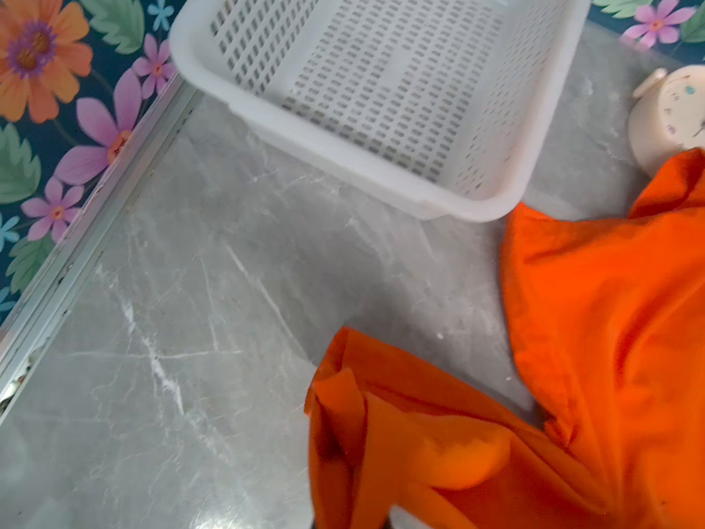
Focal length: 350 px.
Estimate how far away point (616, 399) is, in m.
0.30
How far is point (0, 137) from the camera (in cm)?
26.9
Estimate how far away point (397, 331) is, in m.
0.31
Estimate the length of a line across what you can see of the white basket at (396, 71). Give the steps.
Actual span ≈ 25.2 cm
Edge pixels: (208, 92), (559, 92)
Apparent span = 559 − 208 = 351 px
